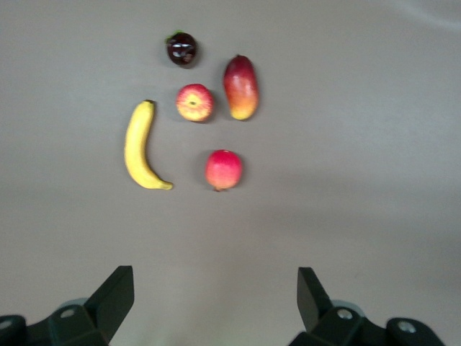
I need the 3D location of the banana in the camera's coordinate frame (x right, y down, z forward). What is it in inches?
[-7.7, -2.3, 22.8]
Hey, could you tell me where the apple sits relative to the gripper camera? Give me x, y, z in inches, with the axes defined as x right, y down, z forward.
[-2.8, -5.6, 21.0]
